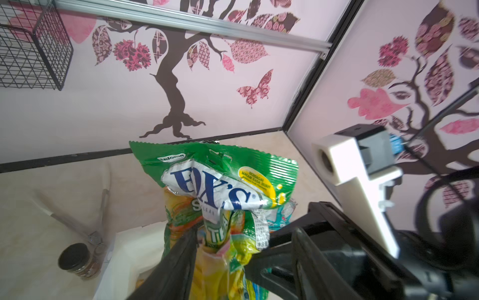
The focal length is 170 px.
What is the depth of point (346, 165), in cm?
11.8
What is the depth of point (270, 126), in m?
0.963
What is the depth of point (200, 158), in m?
0.118
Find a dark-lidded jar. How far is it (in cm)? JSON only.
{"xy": [77, 260], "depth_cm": 31.1}
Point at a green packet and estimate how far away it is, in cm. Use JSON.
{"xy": [235, 177], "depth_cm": 10.8}
